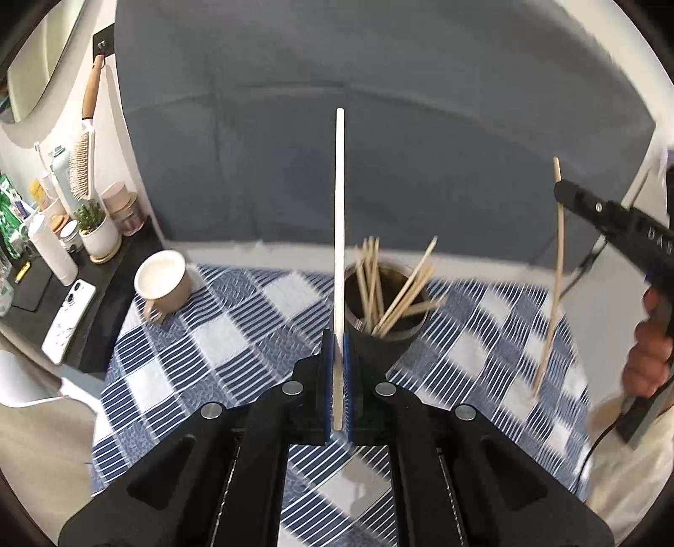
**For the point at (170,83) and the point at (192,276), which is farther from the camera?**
point at (192,276)

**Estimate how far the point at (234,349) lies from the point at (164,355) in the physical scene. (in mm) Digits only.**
124

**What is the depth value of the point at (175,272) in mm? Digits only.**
363

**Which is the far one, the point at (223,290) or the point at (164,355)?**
point at (223,290)

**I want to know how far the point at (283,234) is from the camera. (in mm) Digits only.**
493

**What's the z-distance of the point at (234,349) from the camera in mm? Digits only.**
365

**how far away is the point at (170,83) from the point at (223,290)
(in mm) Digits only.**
367

